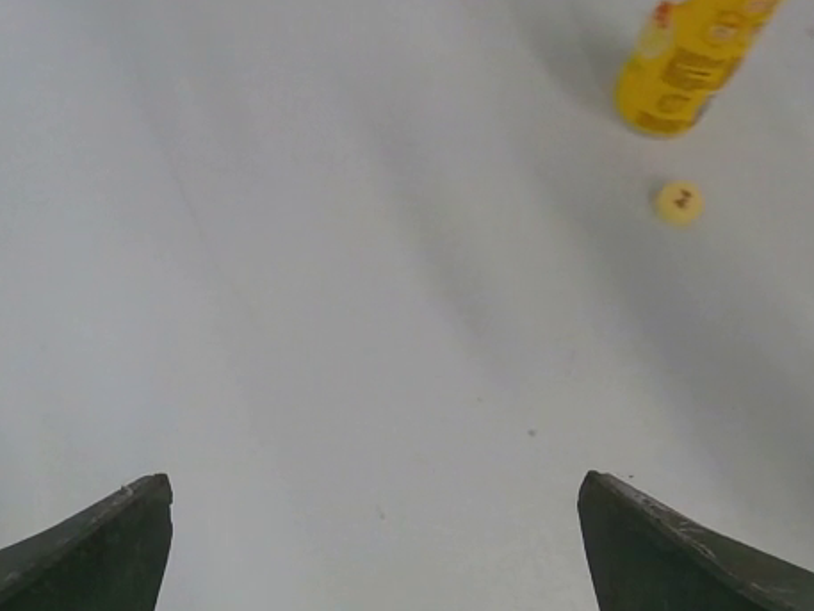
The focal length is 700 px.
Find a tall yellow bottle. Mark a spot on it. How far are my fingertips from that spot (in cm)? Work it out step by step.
Where the fingertips would meet: pixel (375, 492), depth ≈ 14.9 cm
Tall yellow bottle: pixel (708, 20), depth ≈ 40.6 cm
Forward = object depth - fingertip depth = 40.6 - 14.9 = 25.7 cm
Right of the fingertips ≈ 19.3 cm
Down from the fingertips ≈ -24.7 cm
Total distance = sqrt(forward^2 + right^2 + down^2) = sqrt(25.7^2 + 19.3^2 + (-24.7)^2) = 40.5 cm
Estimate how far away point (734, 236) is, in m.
0.479
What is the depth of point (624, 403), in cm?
43.6
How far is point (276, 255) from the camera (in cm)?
44.9
